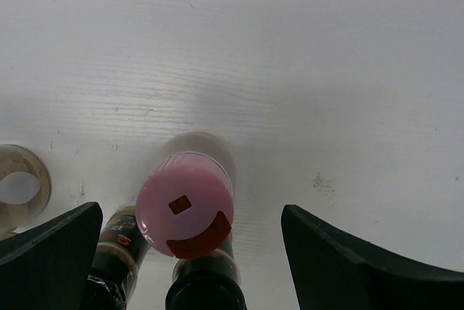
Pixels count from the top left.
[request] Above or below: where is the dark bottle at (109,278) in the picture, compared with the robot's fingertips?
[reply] below
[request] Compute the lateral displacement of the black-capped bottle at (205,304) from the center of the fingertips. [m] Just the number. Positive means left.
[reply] -0.007
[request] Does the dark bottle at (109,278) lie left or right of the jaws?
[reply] left
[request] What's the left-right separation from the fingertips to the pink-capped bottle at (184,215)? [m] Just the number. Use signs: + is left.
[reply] 0.003
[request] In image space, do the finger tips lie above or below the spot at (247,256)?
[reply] above
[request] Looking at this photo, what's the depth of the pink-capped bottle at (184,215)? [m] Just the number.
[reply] 0.145
